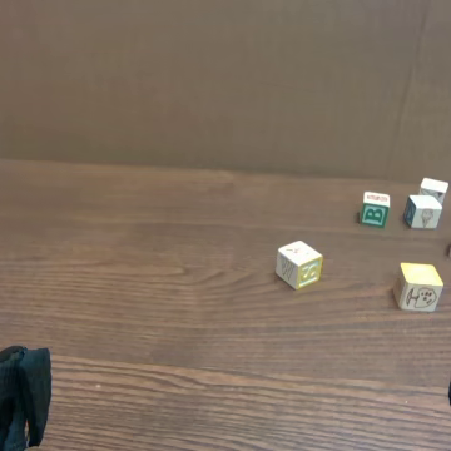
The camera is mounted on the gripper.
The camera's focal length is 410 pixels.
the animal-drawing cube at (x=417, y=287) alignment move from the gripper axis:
Right by 15.8 centimeters, down by 12.9 centimeters
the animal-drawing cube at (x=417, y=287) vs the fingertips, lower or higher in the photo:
Higher
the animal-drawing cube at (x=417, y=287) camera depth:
34.9 centimeters
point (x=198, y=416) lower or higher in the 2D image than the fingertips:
Lower
